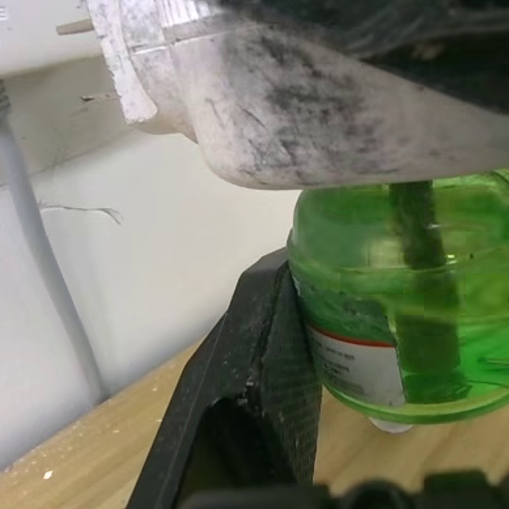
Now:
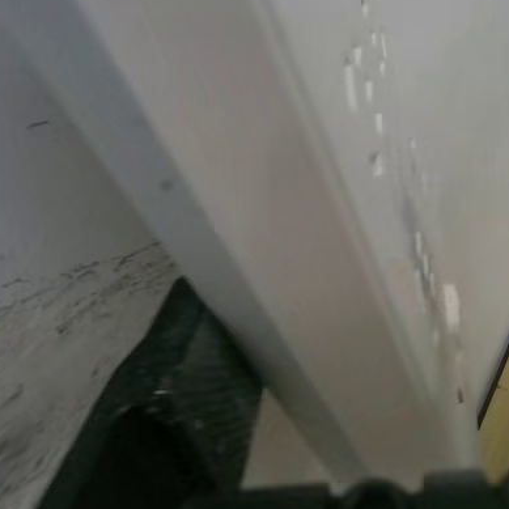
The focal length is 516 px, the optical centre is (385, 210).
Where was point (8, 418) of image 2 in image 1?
out of view
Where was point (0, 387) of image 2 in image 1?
out of view
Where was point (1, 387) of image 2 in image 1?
out of view
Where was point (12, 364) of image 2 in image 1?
out of view
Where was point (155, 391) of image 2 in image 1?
on the gripper
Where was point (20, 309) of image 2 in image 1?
out of view
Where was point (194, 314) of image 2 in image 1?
on the gripper
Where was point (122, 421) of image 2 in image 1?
on the gripper
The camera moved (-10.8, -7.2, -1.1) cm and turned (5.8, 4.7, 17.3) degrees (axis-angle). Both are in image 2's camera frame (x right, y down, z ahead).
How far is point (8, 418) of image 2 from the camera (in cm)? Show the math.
In image 1: out of view, so can't triangulate
Depth by eye: about 8.2 cm
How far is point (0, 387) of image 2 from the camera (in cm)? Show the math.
In image 1: out of view, so can't triangulate
Depth by eye: about 8.0 cm
